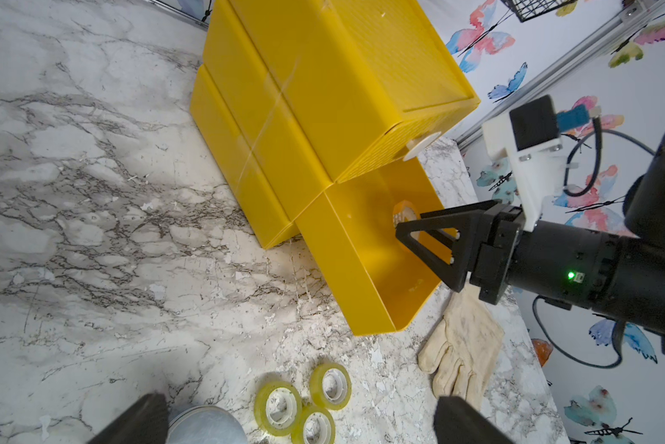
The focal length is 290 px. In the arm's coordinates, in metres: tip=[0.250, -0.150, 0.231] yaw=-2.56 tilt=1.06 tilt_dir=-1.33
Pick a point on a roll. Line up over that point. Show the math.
Roll: at (331, 387)
Where the gripper would land: (200, 410)
Error right in the picture ≈ 0.172 m
Error up in the picture ≈ 0.023 m
Picture right, in the arm's axes = (cos(yaw), sin(yaw)) = (cos(-2.56), sin(-2.56)) = (-0.836, -0.549)
Picture up, in the arm's axes = (-sin(yaw), cos(yaw)) = (0.549, -0.836)
Move = error right * picture right + error up * picture up = 0.172 * (-0.836, -0.549) + 0.023 * (0.549, -0.836) = (-0.131, -0.114) m
New position = tip + move = (0.250, -0.150) + (-0.131, -0.114) = (0.119, -0.264) m
Length of the move = sqrt((-0.131)^2 + (-0.114)^2) = 0.174 m
Lined up already (within 0.02 m)? 0.174 >= 0.02, so no
